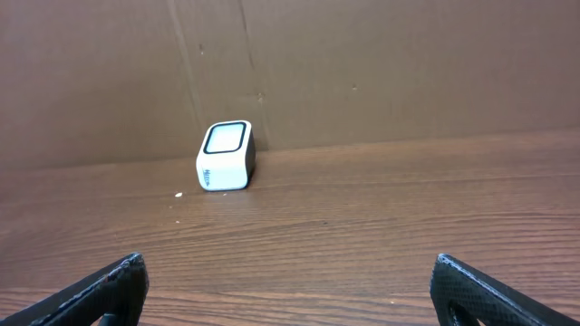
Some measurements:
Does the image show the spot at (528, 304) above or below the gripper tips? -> below
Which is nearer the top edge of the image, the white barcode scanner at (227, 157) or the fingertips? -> the white barcode scanner at (227, 157)
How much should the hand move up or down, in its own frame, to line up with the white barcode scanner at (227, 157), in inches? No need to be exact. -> 5 in down
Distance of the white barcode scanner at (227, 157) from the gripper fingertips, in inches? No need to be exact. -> about 17 in
